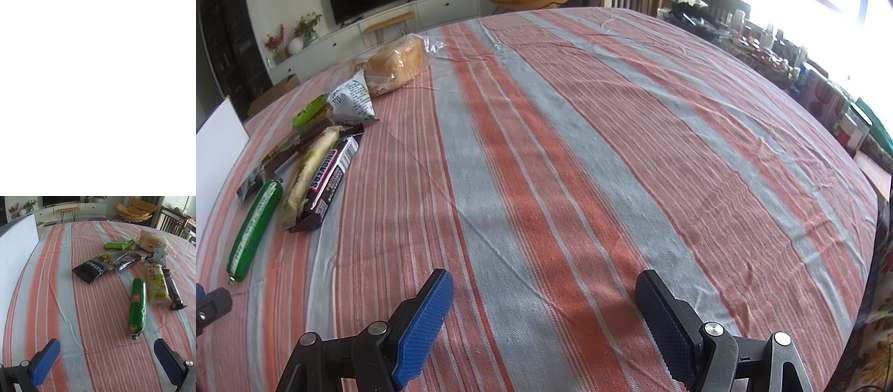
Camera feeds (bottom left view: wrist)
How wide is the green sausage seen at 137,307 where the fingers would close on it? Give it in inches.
0.9 inches
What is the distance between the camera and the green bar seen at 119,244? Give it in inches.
It's roughly 8.6 inches from the lens.
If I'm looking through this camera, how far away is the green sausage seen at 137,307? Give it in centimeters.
Depth: 14.2 centimeters.
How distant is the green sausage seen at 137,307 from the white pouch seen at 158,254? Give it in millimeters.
My estimate is 147 millimeters.
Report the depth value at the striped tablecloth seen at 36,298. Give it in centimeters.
Looks like 15.2 centimeters.
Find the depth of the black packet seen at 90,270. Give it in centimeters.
Its depth is about 18.0 centimeters.
